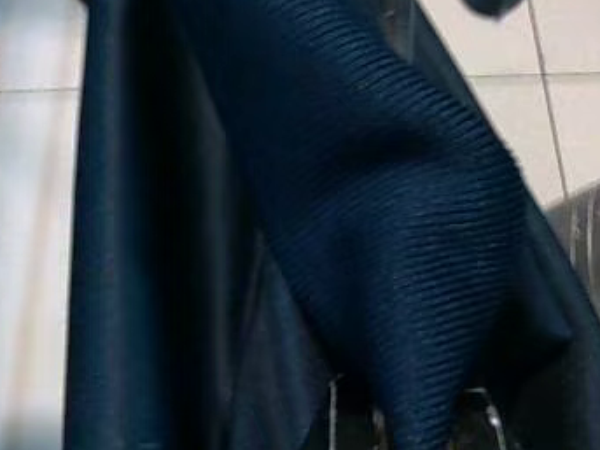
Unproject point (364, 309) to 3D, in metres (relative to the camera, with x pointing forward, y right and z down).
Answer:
(0.088, 0.008, 0.011)

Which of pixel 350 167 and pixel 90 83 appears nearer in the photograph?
pixel 350 167

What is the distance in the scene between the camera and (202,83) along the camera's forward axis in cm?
13.9

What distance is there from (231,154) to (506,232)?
6.2cm

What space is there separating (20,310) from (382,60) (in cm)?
92.7

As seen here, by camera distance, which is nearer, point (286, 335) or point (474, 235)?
point (474, 235)

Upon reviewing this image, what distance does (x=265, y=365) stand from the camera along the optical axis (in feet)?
0.37

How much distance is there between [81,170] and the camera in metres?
0.14

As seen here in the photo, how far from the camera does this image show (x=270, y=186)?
11.0 centimetres

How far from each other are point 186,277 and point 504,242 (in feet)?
0.20

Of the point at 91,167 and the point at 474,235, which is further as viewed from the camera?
the point at 91,167

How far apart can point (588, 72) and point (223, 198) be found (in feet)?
3.39

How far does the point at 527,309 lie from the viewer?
108mm

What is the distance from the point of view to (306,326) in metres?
0.11

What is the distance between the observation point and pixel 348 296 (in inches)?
3.63

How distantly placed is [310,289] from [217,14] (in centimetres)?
4.8

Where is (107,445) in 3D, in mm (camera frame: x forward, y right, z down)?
(107, -29, 33)

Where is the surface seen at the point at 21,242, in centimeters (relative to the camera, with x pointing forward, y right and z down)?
(97.1, -36.9, 2.4)

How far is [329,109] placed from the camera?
9.7 cm

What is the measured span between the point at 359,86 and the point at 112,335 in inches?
2.22

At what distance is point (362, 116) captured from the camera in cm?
9.4
